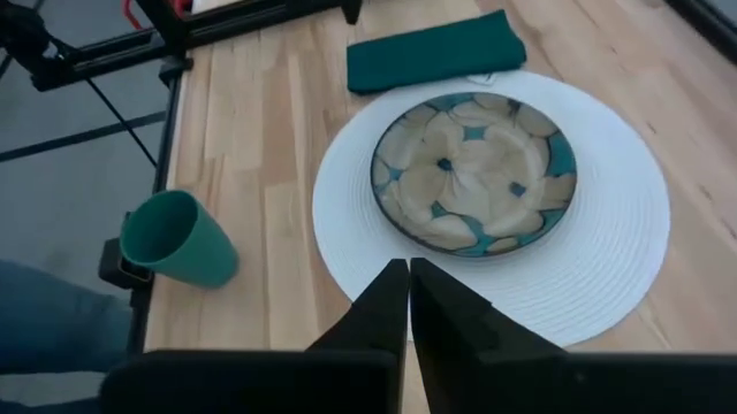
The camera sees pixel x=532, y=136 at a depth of 16.5 inches.
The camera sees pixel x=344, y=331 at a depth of 2.5 inches.
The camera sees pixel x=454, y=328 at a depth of 2.6 inches.
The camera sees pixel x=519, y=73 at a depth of 19.3 inches.
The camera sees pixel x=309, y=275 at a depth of 15.9 inches.
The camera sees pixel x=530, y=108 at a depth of 16.7 inches.
